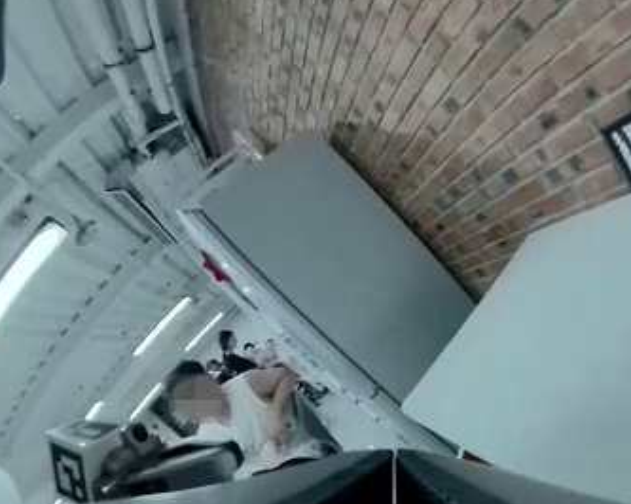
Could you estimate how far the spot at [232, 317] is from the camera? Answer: 181.6 in
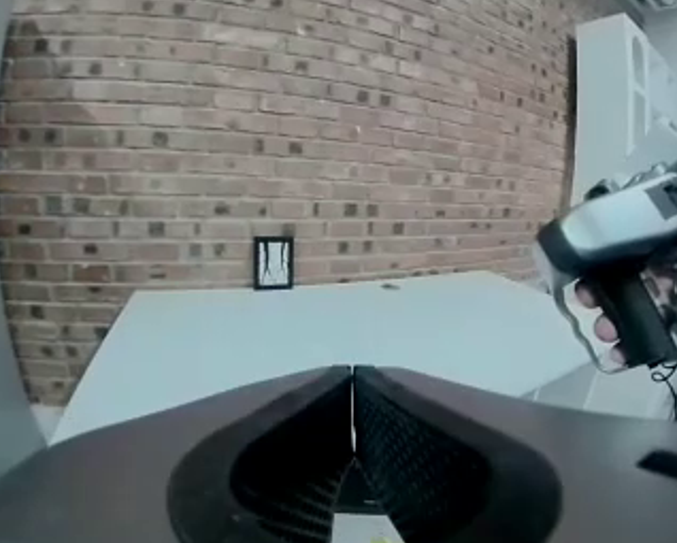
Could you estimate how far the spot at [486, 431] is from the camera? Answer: 2.7 in
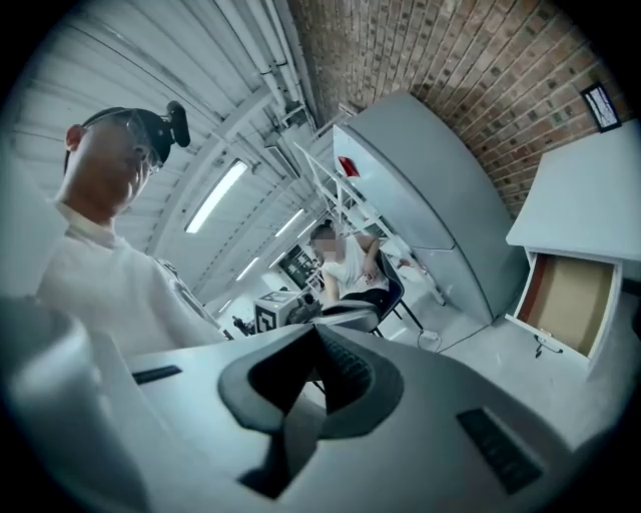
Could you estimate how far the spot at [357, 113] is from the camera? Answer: 44.3 in
